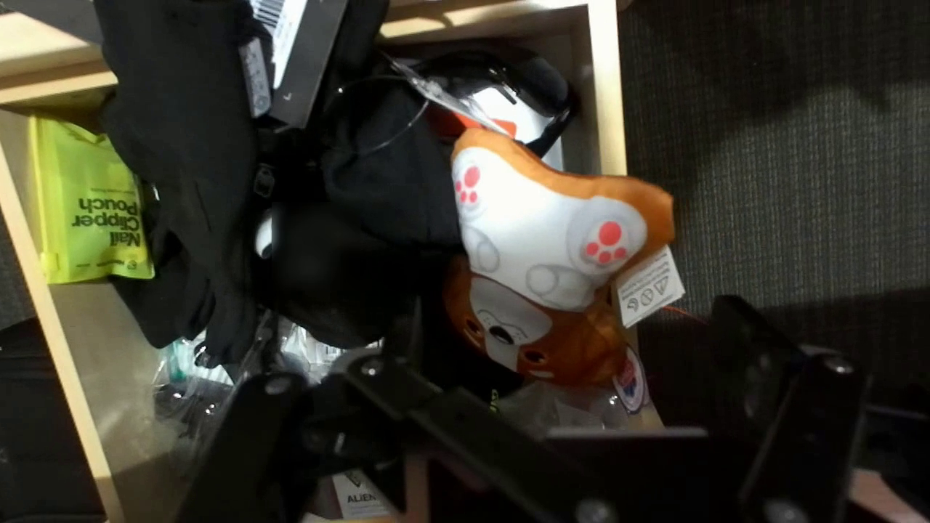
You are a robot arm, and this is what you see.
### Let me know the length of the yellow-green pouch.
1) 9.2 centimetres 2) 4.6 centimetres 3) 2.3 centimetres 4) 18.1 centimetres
1

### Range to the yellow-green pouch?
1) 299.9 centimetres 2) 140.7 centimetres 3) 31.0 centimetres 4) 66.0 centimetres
3

